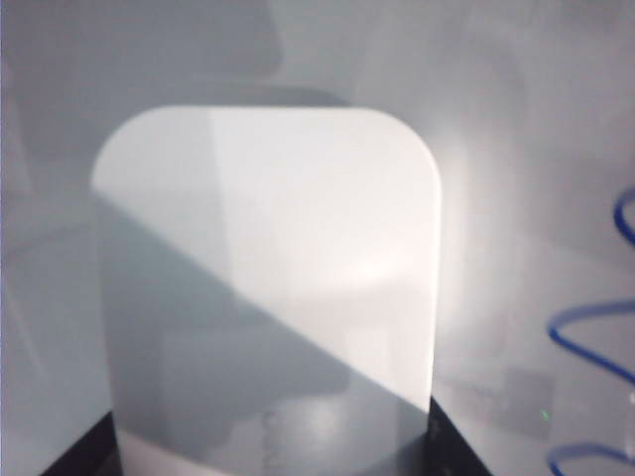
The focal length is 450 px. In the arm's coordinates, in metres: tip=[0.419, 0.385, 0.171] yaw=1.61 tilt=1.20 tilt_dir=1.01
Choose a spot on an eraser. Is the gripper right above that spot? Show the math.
Eraser: at (269, 279)
Going straight down, the gripper lands at: (281, 412)
Error right in the picture ≈ 0.019 m, ignoring height (the point only appears left of the landing spot because of the viewpoint)
Error up in the picture ≈ 0.021 m
Picture right, in the arm's axes = (cos(yaw), sin(yaw)) = (cos(1.61), sin(1.61)) = (-0.039, 0.999)
Picture up, in the arm's axes = (-sin(yaw), cos(yaw)) = (-0.999, -0.039)
Move = error right × picture right + error up × picture up = 0.019 × (-0.039, 0.999) + 0.021 × (-0.999, -0.039) = (-0.022, 0.018) m
New position = tip + move = (0.419, 0.385) + (-0.022, 0.018) = (0.397, 0.403) m
Length of the move = √((-0.022)² + 0.018²) = 0.028 m
Lined up (within 0.02 m)? 0.028 ≥ 0.02, so no
